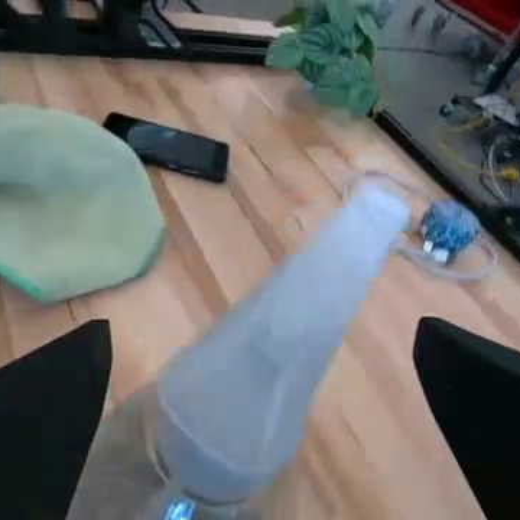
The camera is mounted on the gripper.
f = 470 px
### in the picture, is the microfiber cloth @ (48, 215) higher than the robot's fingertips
Yes.

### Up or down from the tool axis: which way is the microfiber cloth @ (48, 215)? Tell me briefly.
Go down.

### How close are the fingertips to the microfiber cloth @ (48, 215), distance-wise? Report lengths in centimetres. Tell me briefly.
Looks like 36.7 centimetres.

